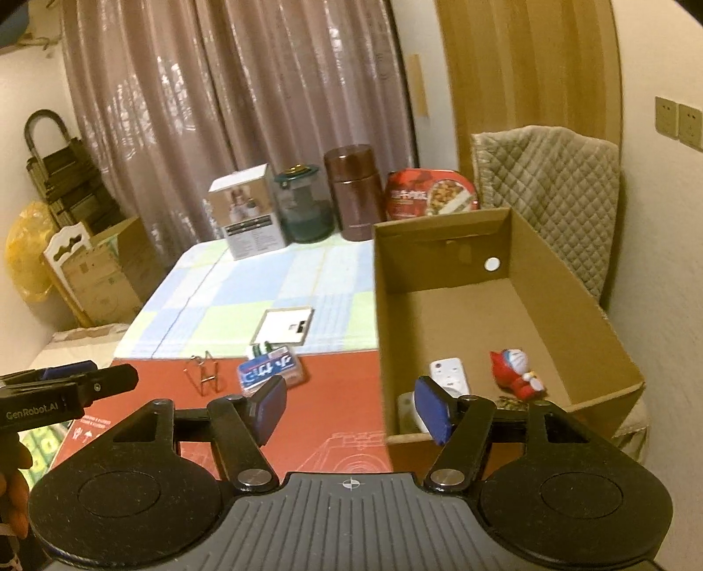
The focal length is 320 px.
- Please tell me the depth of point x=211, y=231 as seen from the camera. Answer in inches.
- 68.6 inches
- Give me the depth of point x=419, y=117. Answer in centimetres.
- 111.6 centimetres
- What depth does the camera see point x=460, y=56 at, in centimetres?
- 53.1 centimetres
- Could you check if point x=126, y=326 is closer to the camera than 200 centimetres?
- Yep
